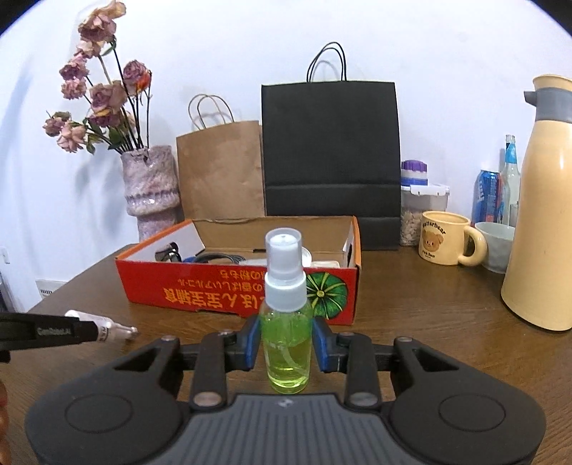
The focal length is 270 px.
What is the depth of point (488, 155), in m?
0.499
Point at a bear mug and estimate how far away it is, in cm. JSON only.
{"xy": [445, 231], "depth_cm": 39.2}
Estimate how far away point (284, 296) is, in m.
0.125
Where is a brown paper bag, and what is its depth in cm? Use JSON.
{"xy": [219, 158], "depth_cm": 52.8}
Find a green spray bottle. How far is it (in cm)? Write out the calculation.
Location: (286, 312)
Edges: (260, 310), (312, 310)
Size in the image = 312 - 260 = 52 px
True size ≈ 2.7 cm
Distance from the camera = focal length * true size / size in the image = 270 * 2.7 / 52 = 14.0 cm
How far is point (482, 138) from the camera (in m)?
0.486
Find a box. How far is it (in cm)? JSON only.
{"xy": [221, 286], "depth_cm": 29.8}
